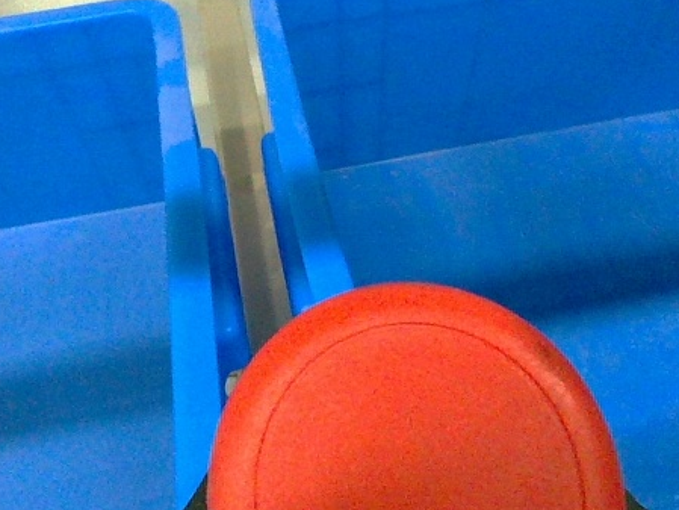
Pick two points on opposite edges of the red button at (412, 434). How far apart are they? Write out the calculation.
Physical size ≈ 3.9 cm
Edge pixels: (218, 434), (608, 434)
Apparent size = 608 - 218 = 390 px
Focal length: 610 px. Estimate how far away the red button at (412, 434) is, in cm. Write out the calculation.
Distance from the camera = focal length × physical size / apparent size = 610 × 3.9 / 390 = 6.1 cm
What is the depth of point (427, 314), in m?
0.068
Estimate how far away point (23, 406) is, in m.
0.363
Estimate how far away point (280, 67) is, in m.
0.296
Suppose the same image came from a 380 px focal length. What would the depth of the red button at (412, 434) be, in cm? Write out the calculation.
Distance from the camera = focal length × physical size / apparent size = 380 × 3.9 / 390 = 3.8 cm
